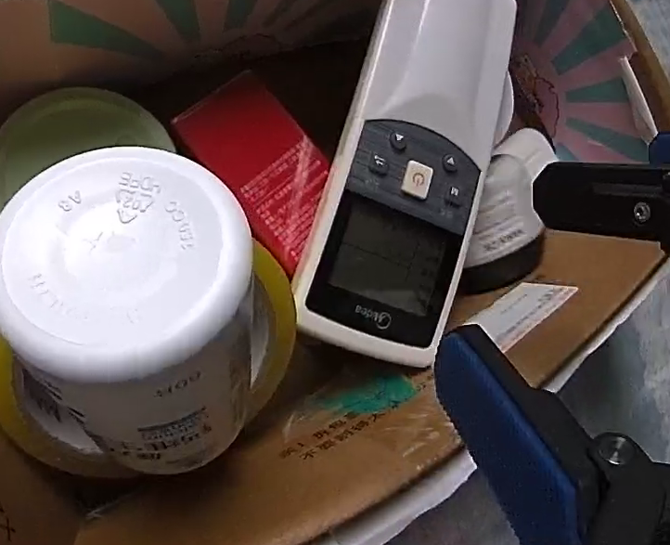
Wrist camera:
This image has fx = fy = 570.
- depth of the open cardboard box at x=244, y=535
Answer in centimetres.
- approx. 14.3 cm
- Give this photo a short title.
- Gripper Over a Box of Household Items
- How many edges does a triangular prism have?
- A triangular prism has nine edges.
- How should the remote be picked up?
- Grip its long sides, avoiding the buttons and screen.
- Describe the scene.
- A cardboard box holds a mix of household items, including a remote control, a red carton, an upside-down white bottle and a roll of tape. Two dark gripper fingers, one with a blue pad in view, reach in from the right.
